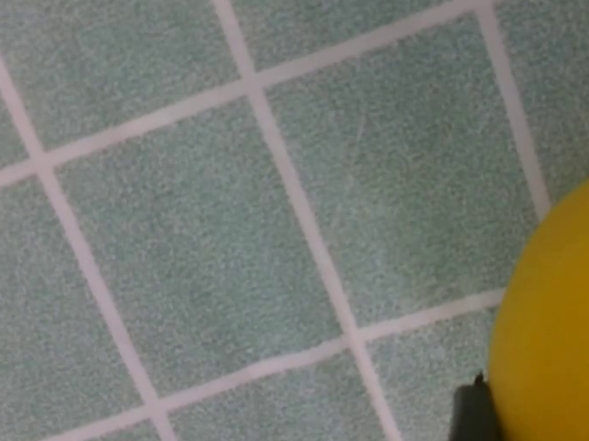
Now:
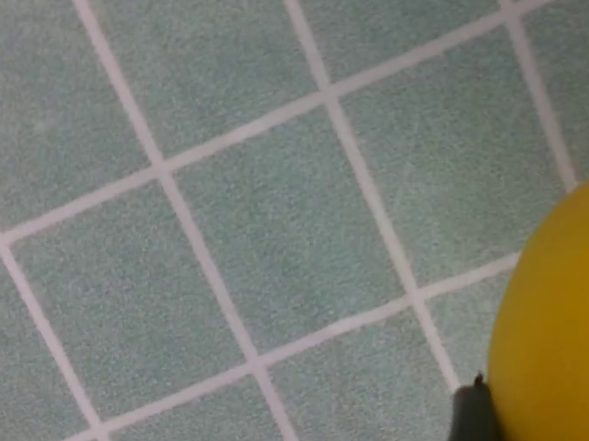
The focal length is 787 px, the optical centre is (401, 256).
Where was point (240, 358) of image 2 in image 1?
[136, 400]
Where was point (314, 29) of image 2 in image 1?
[237, 2]
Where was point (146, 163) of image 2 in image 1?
[23, 155]
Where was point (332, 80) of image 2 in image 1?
[257, 67]
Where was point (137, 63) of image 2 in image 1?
[14, 31]
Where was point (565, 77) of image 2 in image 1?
[546, 83]
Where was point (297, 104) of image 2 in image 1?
[213, 95]
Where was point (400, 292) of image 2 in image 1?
[336, 332]
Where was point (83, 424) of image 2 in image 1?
out of view
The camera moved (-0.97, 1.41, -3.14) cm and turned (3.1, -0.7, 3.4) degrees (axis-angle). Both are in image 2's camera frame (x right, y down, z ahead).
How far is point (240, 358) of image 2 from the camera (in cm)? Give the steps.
In image 1: (136, 400)
Lens distortion: small
Without the rotation = (136, 400) rotated by (-3.1, 0.7, -3.4) degrees = (154, 459)
Parallax in y = 459 - 358 = 101 px
Pixels from centre = 459 - 256 = 203 px
Depth = (focal length * move down - pixels from centre * move ahead) / parallax = (787 * 1.41 - 203 * (-3.14)) / 101 = (1109.67 - (-637.42)) / 101 = 1747.09 / 101 = 17.3 cm
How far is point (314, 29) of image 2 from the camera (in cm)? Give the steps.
In image 1: (237, 2)
Lens distortion: small
Without the rotation = (237, 2) rotated by (-3.1, 0.7, -3.4) degrees = (236, 58)
Parallax in x = 236 - 314 = -78 px
Pixels from centre = 236 - 401 = -165 px
Depth = (focal length * move right - pixels from centre * move ahead) / parallax = (787 * (-0.97) - (-165) * (-3.14)) / (-78) = (-763.39 - 518.1) / (-78) = -1281.49 / (-78) = 16.4 cm
